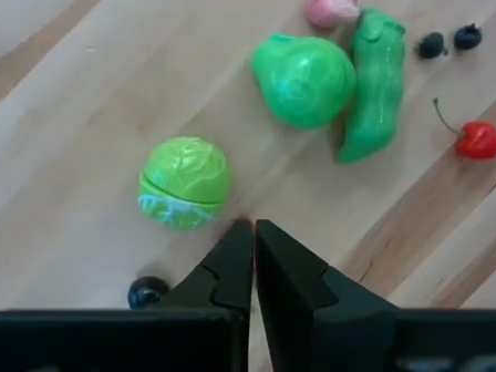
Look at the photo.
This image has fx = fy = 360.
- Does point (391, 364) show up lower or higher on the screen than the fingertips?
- In the picture, point (391, 364) appears lower than the fingertips.
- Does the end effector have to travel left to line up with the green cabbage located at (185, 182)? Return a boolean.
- True
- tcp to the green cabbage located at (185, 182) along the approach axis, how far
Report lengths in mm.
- That'd be 76 millimetres.
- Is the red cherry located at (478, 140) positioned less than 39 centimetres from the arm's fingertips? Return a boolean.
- True
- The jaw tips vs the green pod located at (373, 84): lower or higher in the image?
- In the image, the jaw tips appear lower than the green pod located at (373, 84).
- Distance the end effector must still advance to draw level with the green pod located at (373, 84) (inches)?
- About 4.4 inches.
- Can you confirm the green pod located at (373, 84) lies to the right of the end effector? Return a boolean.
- True
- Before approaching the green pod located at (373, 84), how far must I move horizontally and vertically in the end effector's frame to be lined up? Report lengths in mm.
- It's 73 millimetres right and 35 millimetres up in the gripper's frame.
